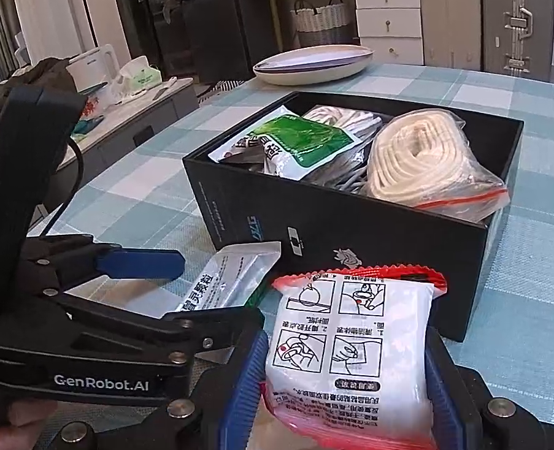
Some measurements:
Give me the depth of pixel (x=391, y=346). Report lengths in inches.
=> 3.9 in
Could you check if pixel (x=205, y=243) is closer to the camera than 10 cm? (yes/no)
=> no
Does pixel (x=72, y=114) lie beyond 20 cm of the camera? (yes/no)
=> no
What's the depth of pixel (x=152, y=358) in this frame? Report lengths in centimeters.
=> 12.3 cm
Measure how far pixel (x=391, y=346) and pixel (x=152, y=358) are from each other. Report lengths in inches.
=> 3.2 in
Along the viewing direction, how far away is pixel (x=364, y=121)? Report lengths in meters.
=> 0.238 m
